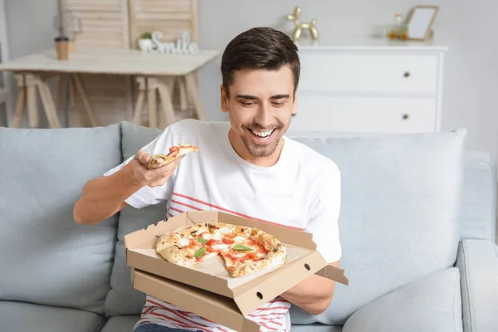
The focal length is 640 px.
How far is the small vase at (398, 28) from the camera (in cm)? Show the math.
Edges: (397, 13), (397, 39)
Actual size ≈ 16.4 cm
Apparent size = 39 - 13 = 26 px
Depth = focal length × actual size / apparent size = 640 × 16.4 / 26 = 403.7 cm
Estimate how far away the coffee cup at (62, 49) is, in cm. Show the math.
Edges: (61, 35), (61, 60)
Actual size ≈ 14.8 cm
Apparent size = 60 - 35 = 25 px
Depth = focal length × actual size / apparent size = 640 × 14.8 / 25 = 378.9 cm
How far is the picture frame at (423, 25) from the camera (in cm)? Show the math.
Edges: (426, 5), (414, 40)
Actual size ≈ 22.9 cm
Apparent size = √((426 - 414)² + (40 - 5)²) = 37 px
Depth = focal length × actual size / apparent size = 640 × 22.9 / 37 = 396.1 cm
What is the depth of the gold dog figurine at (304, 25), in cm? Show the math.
Edges: (296, 6), (296, 41)
Actual size ≈ 22.0 cm
Apparent size = 41 - 6 = 35 px
Depth = focal length × actual size / apparent size = 640 × 22.0 / 35 = 402.3 cm
